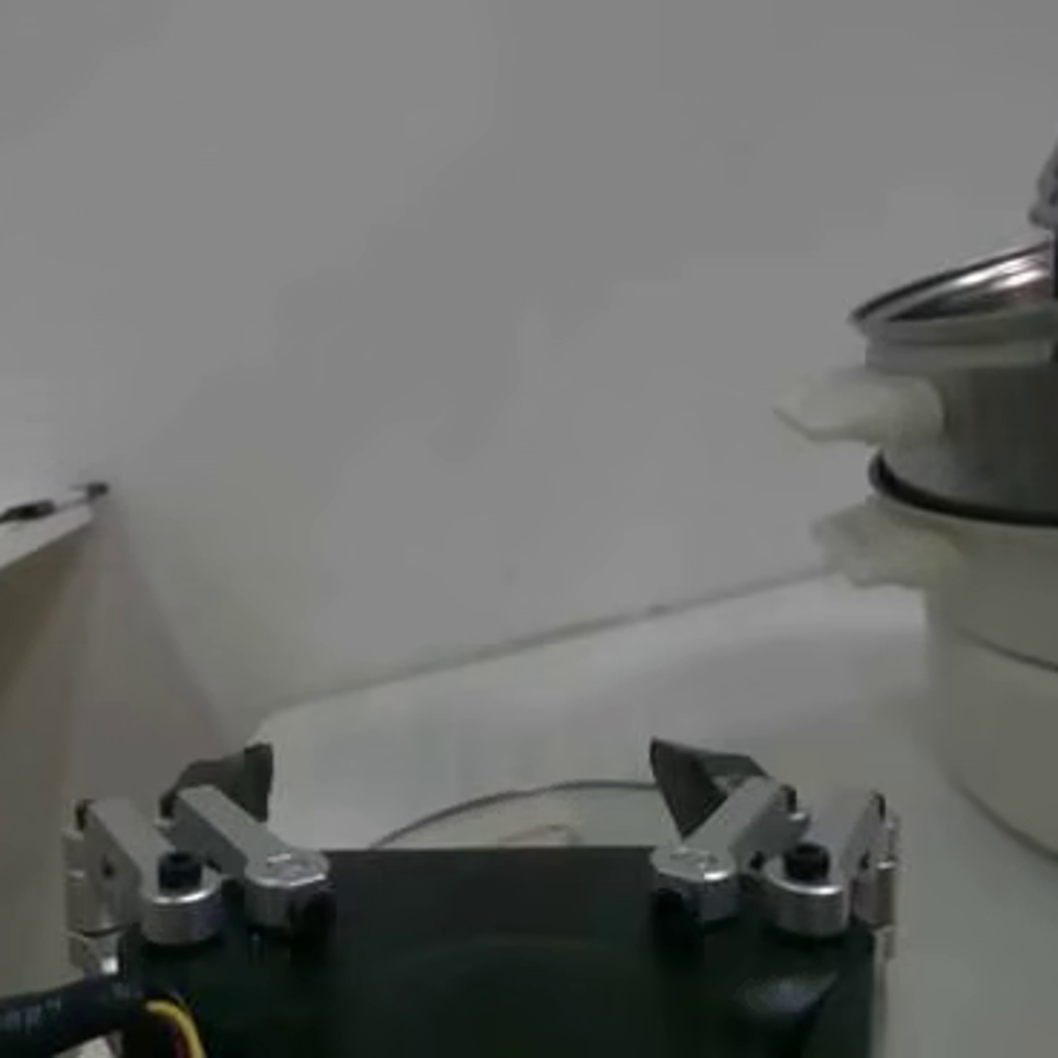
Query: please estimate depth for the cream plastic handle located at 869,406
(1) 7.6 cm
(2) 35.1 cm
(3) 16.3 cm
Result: (2) 35.1 cm
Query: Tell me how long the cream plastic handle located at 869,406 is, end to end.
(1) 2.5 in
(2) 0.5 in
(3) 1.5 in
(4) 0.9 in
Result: (1) 2.5 in
